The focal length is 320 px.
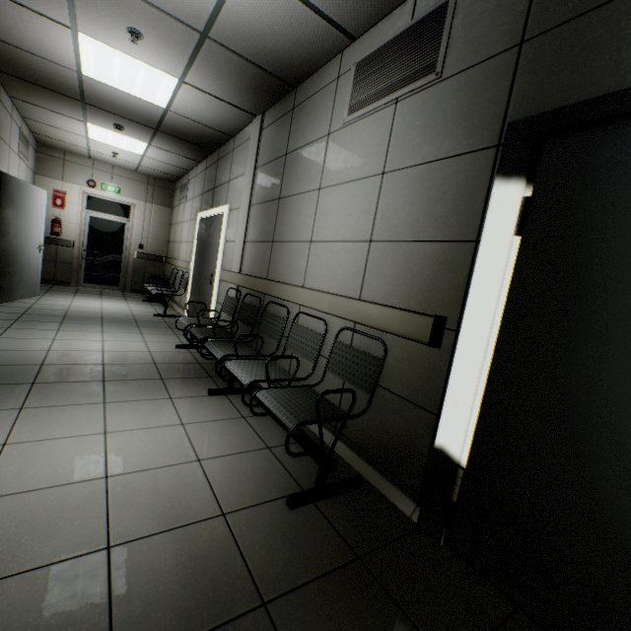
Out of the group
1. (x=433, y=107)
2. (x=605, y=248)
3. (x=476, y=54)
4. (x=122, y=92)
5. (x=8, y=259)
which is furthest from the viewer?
(x=8, y=259)

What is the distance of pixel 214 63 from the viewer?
328 centimetres

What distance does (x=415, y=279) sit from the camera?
198 cm

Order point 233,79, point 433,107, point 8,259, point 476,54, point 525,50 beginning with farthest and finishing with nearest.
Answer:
point 8,259 → point 233,79 → point 433,107 → point 476,54 → point 525,50

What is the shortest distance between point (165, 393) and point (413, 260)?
246 centimetres

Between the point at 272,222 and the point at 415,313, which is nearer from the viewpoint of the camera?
the point at 415,313

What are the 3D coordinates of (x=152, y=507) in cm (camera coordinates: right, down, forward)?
(-83, 97, 160)

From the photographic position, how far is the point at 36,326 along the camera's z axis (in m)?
4.29

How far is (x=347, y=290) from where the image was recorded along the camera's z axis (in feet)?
8.21

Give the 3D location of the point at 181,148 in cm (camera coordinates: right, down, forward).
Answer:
(-255, -319, 602)

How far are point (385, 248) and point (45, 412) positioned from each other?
2.71 m

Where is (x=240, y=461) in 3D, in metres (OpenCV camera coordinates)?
(-0.50, 0.97, 2.10)

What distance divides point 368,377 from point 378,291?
602mm

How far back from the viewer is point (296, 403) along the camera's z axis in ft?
6.70

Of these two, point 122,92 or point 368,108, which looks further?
point 122,92

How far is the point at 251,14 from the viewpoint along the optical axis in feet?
8.39

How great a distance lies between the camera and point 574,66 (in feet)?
4.52

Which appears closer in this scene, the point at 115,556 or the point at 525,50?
the point at 115,556

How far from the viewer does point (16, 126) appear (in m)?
5.60

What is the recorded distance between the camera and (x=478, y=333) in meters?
1.60

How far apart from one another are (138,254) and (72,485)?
8.59 metres

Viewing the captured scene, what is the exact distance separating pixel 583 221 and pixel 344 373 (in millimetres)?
1566

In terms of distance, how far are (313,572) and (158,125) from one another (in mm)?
6236
